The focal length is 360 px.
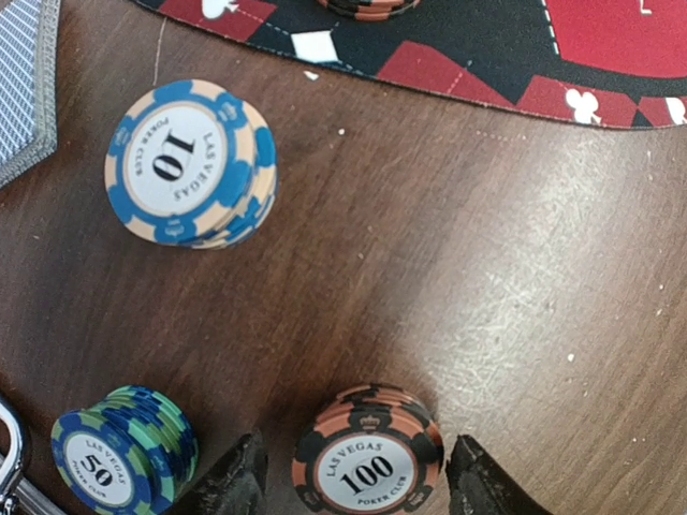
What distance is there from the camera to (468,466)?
0.08m

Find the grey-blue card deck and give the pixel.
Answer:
[23,87]

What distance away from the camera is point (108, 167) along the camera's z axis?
73 millimetres

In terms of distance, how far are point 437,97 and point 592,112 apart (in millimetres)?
59

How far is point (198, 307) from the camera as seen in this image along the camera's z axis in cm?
10.3

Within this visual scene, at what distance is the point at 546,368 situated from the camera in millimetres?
107

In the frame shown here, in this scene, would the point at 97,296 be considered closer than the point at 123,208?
No

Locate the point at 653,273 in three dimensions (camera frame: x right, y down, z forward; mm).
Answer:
(116, 2, 107)

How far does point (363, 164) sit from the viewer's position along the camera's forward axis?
0.10 m

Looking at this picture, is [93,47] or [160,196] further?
[93,47]

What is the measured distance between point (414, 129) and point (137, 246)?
0.09m

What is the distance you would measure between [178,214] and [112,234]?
0.157 feet

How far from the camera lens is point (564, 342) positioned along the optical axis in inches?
4.20

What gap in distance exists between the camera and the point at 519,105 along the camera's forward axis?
101 mm

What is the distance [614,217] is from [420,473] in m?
0.11

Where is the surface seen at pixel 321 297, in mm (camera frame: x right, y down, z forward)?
(-9, 8, 104)

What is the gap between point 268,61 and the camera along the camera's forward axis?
0.328 feet
